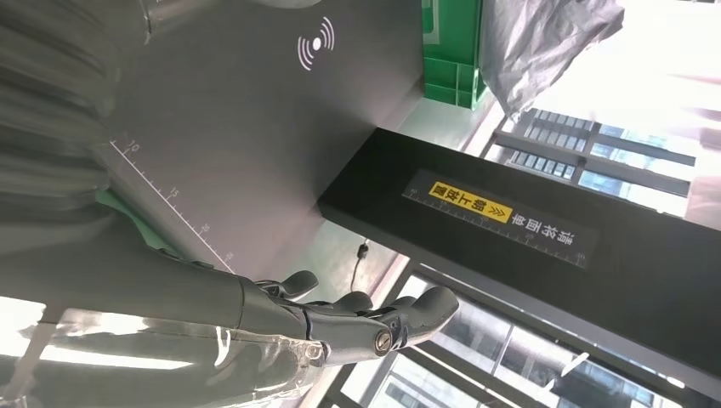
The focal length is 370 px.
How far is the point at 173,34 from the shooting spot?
221mm
